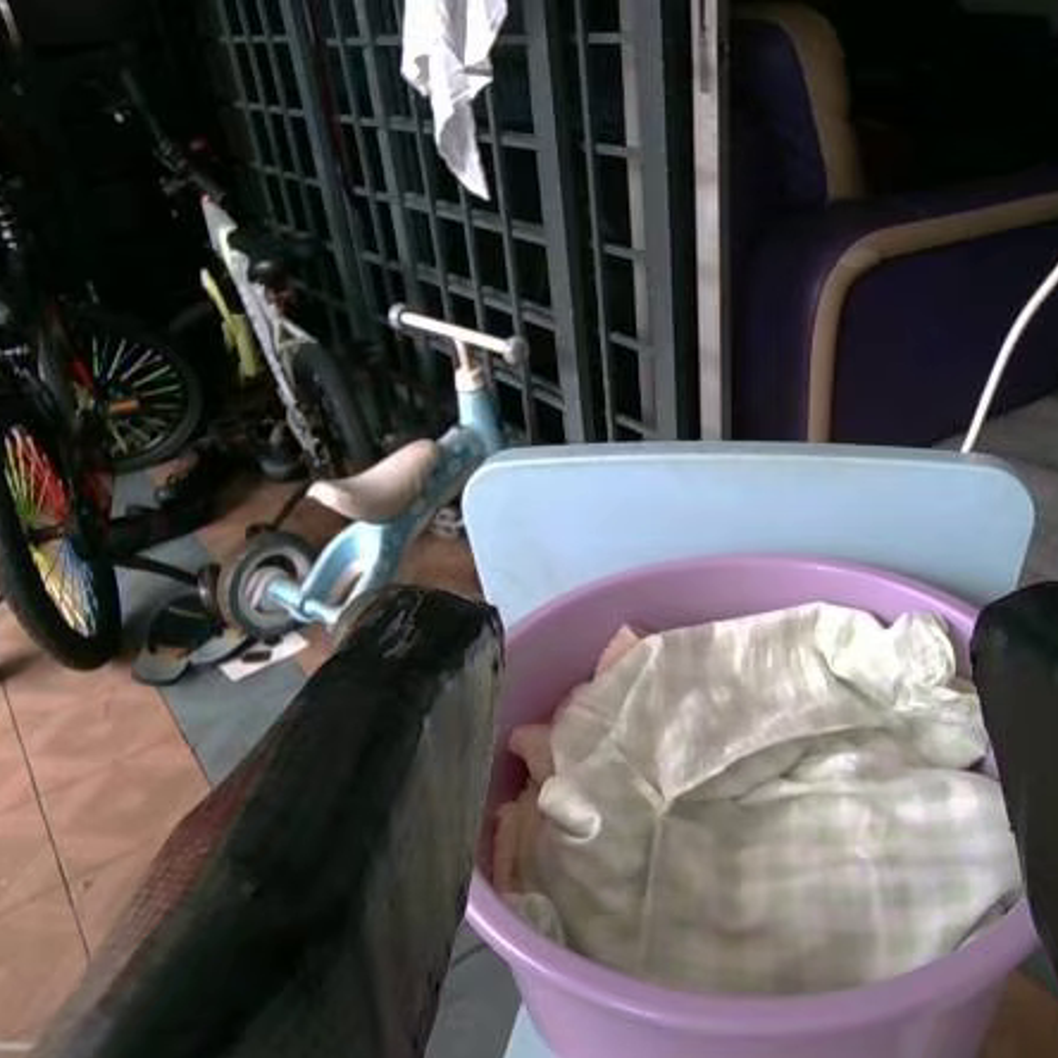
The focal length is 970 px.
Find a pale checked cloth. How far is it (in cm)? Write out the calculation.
Position in the image: (775, 801)
Endpoints: (493, 854), (977, 769)
Apparent span = sqrt((977 - 493)**2 + (854 - 769)**2) = 491 px
Physical span ~ 25.6 cm
Distance = focal length * physical span / apparent span = 970 * 25.6 / 491 = 50.6 cm
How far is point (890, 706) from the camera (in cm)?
55.1
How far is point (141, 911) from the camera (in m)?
0.061
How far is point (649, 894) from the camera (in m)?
0.457
